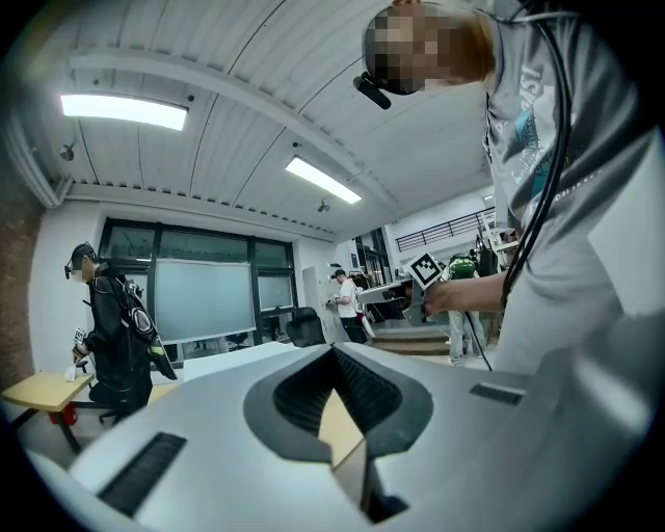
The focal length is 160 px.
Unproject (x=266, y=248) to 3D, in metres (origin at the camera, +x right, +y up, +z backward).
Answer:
(-1.513, 0.374, -3.283)

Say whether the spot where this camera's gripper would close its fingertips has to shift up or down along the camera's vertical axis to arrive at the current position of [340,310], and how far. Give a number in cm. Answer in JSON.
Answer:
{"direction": "down", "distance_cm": 69.5}

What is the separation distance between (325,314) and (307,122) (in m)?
2.987

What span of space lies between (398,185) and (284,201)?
207.6 centimetres

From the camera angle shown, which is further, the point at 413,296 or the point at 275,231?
the point at 275,231

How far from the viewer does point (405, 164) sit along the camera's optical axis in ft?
6.640

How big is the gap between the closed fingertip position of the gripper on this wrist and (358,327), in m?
2.603

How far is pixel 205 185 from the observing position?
1.705 m

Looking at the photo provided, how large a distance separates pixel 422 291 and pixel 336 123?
1.874 metres

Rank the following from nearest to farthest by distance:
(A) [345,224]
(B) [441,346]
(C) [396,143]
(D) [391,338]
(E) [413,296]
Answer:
(E) [413,296]
(C) [396,143]
(B) [441,346]
(D) [391,338]
(A) [345,224]

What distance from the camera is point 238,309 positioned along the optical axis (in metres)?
2.510

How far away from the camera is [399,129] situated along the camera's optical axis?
1.416 meters

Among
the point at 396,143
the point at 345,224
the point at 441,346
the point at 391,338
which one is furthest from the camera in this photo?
the point at 345,224

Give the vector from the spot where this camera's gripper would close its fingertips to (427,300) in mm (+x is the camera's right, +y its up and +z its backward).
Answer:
(192, -22, -194)

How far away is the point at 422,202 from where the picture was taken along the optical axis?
285.5 cm

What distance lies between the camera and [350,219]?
145.79 inches

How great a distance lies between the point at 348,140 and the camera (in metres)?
1.564

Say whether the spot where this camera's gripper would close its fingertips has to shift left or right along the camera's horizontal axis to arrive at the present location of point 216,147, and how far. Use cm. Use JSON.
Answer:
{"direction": "left", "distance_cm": 131.5}

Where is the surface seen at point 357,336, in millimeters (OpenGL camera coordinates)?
(385, -1180, -2466)

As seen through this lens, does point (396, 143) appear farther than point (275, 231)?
No

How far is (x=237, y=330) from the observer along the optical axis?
2394 millimetres

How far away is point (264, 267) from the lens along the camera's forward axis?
121.01 inches

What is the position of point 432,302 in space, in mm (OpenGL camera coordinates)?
(212, -81, -302)

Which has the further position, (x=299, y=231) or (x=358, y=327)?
(x=299, y=231)

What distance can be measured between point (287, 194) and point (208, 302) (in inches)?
88.06

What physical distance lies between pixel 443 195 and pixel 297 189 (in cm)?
275.7

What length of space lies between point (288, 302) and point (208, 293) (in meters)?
1.626
